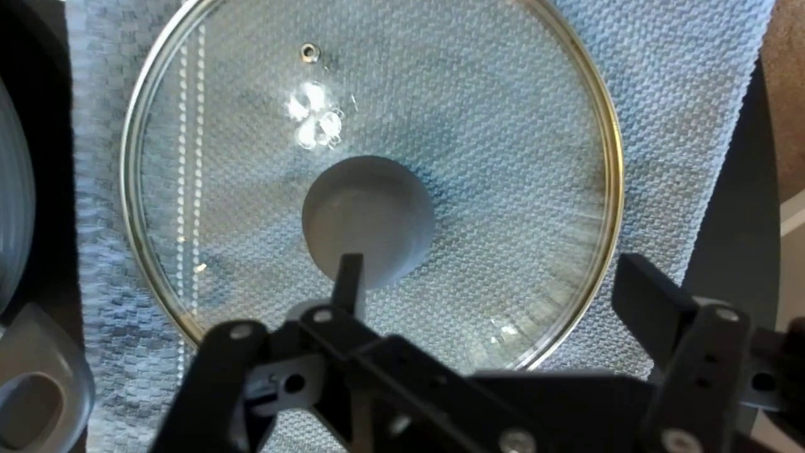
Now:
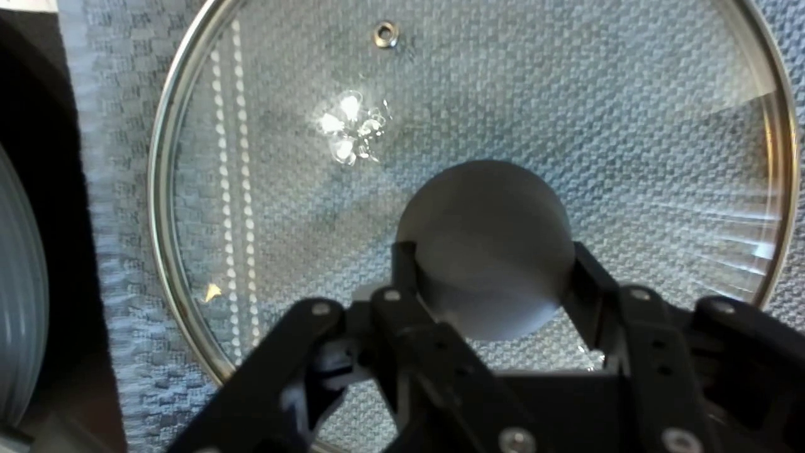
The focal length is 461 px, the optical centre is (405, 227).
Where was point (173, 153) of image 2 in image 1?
[143, 121]
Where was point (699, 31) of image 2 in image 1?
[556, 79]
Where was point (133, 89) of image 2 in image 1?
[118, 67]
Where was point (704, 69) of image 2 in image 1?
[558, 108]
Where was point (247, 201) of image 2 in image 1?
[198, 165]
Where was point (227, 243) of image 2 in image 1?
[180, 196]
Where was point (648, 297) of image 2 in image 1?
on the gripper
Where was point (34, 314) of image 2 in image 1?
[21, 230]
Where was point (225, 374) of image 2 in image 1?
[169, 301]
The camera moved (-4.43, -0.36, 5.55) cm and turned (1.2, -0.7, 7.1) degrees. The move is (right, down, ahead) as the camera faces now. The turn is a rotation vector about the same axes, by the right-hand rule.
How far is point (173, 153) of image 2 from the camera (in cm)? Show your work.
Match in image 1: (143, 121)
Lens distortion: small
Corrected for the turn = (143, 121) rotated by (-1.2, 0.7, -7.1) degrees = (141, 164)
Parallax in x = 141 - 173 = -32 px
Pixels from centre = 141 - 405 = -264 px
Depth = (focal length · move right - pixels from centre · move ahead) / parallax = (461 · (-4.43) - (-264) · 5.55) / (-32) = (-2042.23 - (-1465.2)) / (-32) = -577.03 / (-32) = 18.0 cm
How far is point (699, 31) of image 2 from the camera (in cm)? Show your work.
Match in image 1: (556, 79)
Lens distortion: small
Corrected for the turn = (556, 79) rotated by (-1.2, 0.7, -7.1) degrees = (542, 71)
Parallax in x = 542 - 699 = -157 px
Pixels from centre = 542 - 405 = 137 px
Depth = (focal length · move right - pixels from centre · move ahead) / parallax = (461 · (-4.43) - 137 · 5.55) / (-157) = (-2042.23 - 760.35) / (-157) = -2802.58 / (-157) = 17.9 cm
